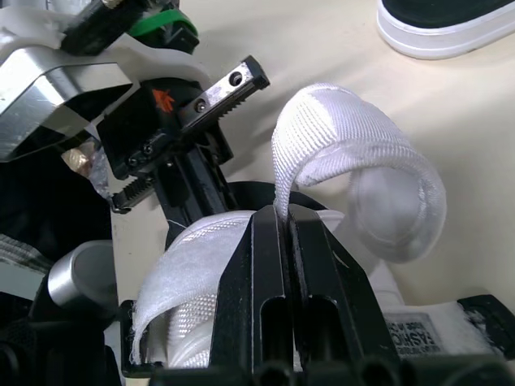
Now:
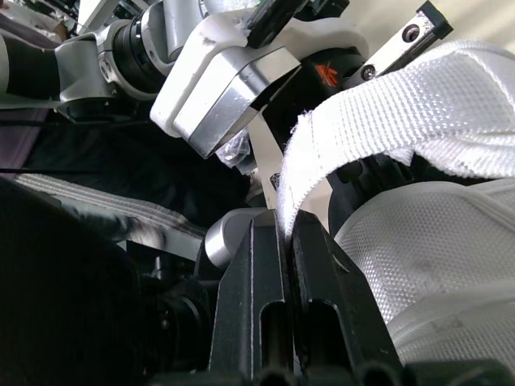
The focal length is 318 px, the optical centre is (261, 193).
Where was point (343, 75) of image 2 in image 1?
[179, 104]
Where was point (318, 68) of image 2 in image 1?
[154, 92]
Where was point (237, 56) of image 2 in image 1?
[46, 57]
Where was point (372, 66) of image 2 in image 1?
[203, 100]
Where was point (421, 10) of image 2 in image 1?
[244, 62]
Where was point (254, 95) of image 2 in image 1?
[63, 100]
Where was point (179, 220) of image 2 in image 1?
[30, 254]
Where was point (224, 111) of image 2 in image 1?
[26, 112]
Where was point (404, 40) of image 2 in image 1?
[231, 83]
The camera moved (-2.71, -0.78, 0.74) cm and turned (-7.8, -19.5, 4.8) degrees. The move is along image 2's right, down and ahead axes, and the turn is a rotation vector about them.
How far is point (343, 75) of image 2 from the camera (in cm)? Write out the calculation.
Match in image 1: (179, 104)
Lens distortion: small
With the camera's turn undone = (179, 104) rotated by (7.8, 19.5, -4.8) degrees = (279, 62)
Shift in x = 279 - 343 = -64 px
Pixels from centre = 279 - 261 = 18 px
Depth = (focal length * move right - pixels from centre * move ahead) / shift = (318 * (-2.71) - 18 * 0.74) / (-64) = (-861.78 - 13.32) / (-64) = -875.1 / (-64) = 13.7 cm
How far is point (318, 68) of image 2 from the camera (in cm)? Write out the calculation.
Match in image 1: (154, 92)
Lens distortion: small
With the camera's turn undone = (154, 92) rotated by (7.8, 19.5, -4.8) degrees = (254, 54)
Shift in x = 254 - 318 = -64 px
Pixels from centre = 254 - 261 = -7 px
Depth = (focal length * move right - pixels from centre * move ahead) / shift = (318 * (-2.71) - (-7) * 0.74) / (-64) = (-861.78 - (-5.18)) / (-64) = -856.6 / (-64) = 13.4 cm
